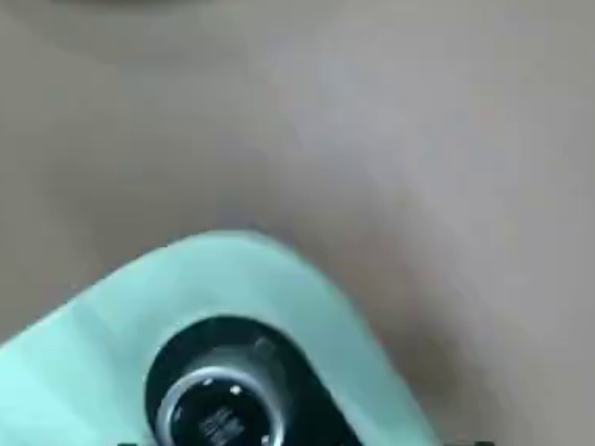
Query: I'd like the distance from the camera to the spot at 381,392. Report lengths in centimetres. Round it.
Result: 17
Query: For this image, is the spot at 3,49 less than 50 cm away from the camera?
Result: yes
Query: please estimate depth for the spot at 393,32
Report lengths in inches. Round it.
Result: 9
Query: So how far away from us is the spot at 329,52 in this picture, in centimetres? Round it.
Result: 23
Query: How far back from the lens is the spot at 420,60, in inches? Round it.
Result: 9
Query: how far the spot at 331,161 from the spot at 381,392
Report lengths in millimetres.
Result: 91
